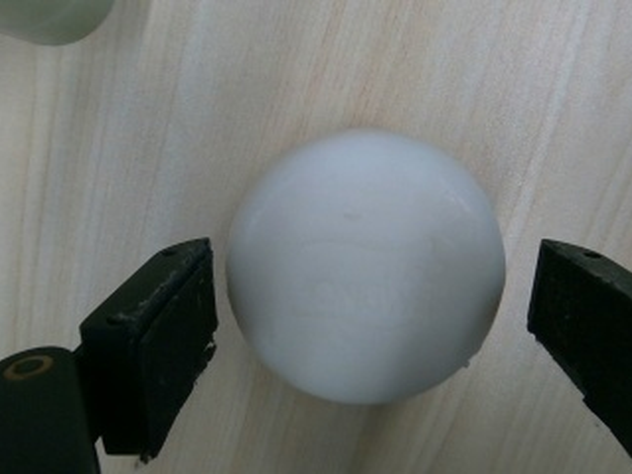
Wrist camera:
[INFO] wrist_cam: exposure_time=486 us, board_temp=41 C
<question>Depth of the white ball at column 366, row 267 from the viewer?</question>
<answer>about 7.7 cm</answer>
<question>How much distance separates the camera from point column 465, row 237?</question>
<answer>about 9.0 cm</answer>
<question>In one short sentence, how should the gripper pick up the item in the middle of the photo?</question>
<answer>Center the fingers on opposite sides and close gently so the smooth, rounded item doesn't slip.</answer>
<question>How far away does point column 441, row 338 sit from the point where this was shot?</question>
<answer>about 9.4 cm</answer>
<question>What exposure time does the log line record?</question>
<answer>486 us</answer>
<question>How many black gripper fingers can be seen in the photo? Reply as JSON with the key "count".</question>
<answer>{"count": 2}</answer>
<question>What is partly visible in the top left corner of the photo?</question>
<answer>A pale green rounded object</answer>
